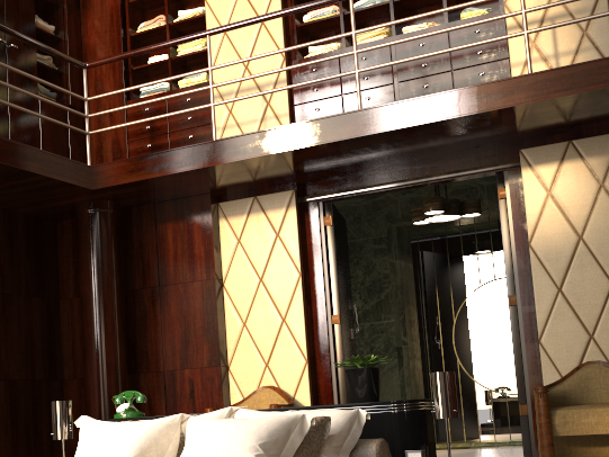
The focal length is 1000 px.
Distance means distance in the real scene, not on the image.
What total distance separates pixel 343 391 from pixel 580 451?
1.60 m

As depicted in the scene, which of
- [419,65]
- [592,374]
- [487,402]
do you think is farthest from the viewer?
[487,402]

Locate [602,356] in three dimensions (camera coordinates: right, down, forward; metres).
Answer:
(1.72, 0.74, 5.93)

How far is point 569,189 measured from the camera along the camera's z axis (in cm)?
614

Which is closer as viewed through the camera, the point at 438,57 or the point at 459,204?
the point at 438,57

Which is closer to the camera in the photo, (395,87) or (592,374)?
(592,374)

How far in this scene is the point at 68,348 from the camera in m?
7.32

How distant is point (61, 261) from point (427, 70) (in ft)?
9.92

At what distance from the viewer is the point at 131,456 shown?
368 centimetres

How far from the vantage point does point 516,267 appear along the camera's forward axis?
6.35 meters

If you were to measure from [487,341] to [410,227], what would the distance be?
3.72 feet

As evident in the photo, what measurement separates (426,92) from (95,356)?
2834 mm

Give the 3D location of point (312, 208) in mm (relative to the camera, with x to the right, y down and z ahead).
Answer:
(51, -133, 6933)

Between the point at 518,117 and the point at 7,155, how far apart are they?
297cm

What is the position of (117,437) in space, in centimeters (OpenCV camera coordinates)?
(-72, 80, 376)

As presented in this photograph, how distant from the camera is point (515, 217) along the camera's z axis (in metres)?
6.38

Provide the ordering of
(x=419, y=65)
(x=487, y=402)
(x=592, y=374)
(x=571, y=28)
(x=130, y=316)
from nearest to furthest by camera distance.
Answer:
(x=592, y=374), (x=571, y=28), (x=419, y=65), (x=130, y=316), (x=487, y=402)

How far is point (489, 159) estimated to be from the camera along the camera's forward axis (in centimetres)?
650

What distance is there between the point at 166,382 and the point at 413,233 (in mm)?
2648

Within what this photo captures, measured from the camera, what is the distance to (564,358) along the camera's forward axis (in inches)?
237

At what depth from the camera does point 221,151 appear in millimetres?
6272

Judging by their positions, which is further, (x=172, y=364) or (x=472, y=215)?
(x=472, y=215)

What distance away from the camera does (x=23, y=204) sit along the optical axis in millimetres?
6877
